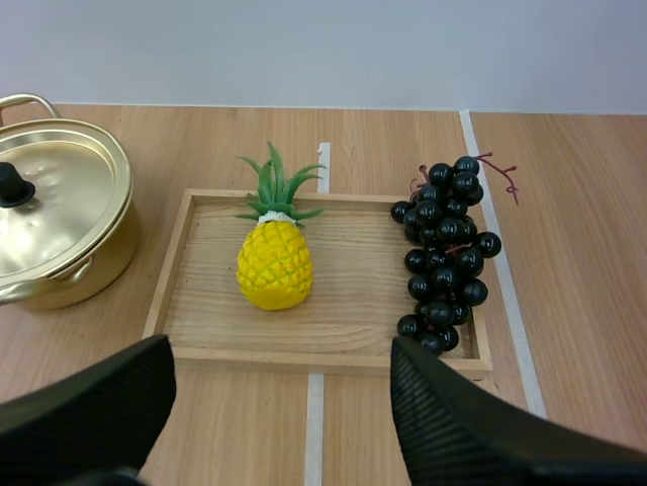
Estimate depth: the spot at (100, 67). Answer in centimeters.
42.8
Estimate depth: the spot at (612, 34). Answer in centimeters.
38.4
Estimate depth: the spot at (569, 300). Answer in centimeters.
33.7
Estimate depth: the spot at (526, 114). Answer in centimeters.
46.3
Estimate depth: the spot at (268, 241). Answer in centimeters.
29.0
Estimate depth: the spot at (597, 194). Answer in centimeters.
39.8
